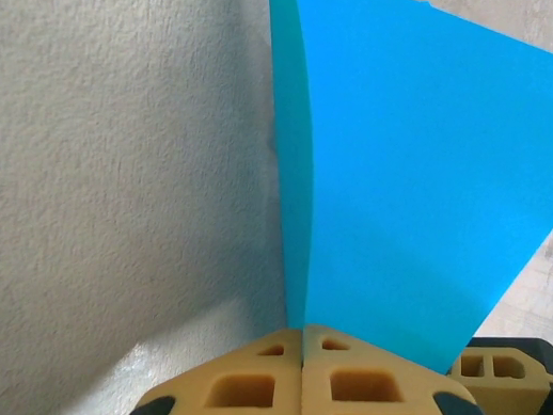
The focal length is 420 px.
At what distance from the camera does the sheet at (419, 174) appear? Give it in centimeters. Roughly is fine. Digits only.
10
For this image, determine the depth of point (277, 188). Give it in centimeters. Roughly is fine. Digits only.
11
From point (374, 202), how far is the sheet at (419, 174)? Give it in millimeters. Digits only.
13
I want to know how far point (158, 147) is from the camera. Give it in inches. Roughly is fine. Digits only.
3
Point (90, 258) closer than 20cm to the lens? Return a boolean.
true
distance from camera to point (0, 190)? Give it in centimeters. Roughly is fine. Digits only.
7
